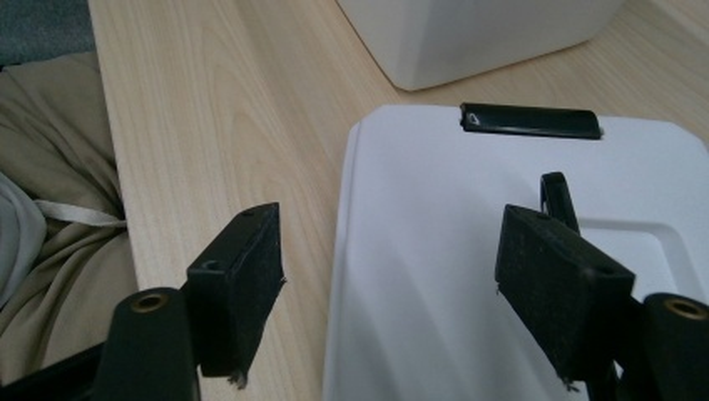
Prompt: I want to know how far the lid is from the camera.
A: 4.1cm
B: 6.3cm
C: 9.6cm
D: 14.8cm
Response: D

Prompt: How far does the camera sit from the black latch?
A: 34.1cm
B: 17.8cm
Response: B

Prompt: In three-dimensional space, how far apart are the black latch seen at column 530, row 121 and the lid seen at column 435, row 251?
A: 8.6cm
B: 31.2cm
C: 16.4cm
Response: A

